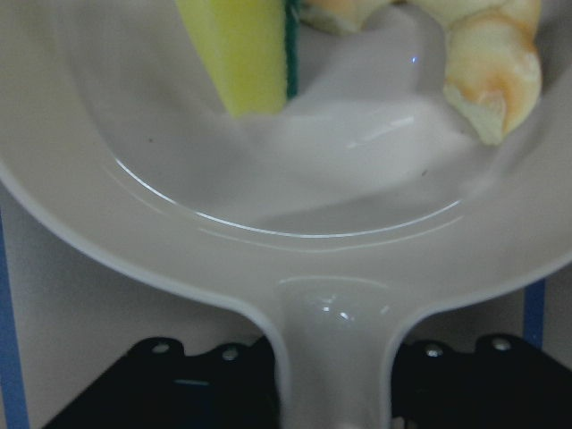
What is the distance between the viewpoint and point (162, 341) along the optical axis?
0.102 meters

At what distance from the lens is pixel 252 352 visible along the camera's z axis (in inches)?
4.28

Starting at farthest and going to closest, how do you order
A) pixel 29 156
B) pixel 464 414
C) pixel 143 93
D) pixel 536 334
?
pixel 536 334
pixel 143 93
pixel 29 156
pixel 464 414

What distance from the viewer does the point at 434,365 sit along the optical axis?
9.9cm

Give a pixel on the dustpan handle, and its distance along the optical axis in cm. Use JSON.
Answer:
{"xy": [331, 358], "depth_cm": 12.2}

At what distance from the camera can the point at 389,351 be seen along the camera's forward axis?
4.56 inches

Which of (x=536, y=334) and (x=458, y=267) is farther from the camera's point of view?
(x=536, y=334)

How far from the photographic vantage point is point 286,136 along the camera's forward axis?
0.172 m

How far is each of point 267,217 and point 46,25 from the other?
0.360ft

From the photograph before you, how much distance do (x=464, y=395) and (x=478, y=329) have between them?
0.117 m

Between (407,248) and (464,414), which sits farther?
(407,248)

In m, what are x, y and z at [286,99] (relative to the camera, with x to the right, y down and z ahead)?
(-0.003, -0.045, 0.166)

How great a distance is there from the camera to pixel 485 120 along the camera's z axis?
0.518ft

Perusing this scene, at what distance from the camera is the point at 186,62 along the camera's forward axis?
164 mm

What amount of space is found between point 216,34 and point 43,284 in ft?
0.434

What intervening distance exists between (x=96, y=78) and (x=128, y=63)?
1.4 cm

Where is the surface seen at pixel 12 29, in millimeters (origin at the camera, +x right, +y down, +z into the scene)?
(-98, -64, 144)

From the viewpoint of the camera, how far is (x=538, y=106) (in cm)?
17.4
